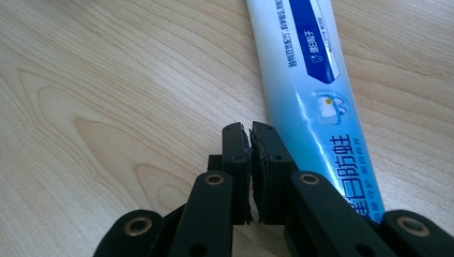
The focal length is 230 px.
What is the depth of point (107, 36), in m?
0.171
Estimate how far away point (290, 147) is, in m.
0.087
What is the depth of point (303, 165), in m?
0.089
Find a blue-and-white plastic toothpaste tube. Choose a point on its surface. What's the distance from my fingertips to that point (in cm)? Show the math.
Where the fingertips would meet: pixel (245, 141), depth ~ 11.2 cm
Blue-and-white plastic toothpaste tube: pixel (313, 115), depth ~ 9.6 cm
Forward = object depth - fingertip depth = 9.6 - 11.2 = -1.6 cm
Right of the fingertips ~ 2.7 cm
Down from the fingertips ~ -1.2 cm
Distance = sqrt(forward**2 + right**2 + down**2) = sqrt((-1.6)**2 + 2.7**2 + (-1.2)**2) = 3.4 cm
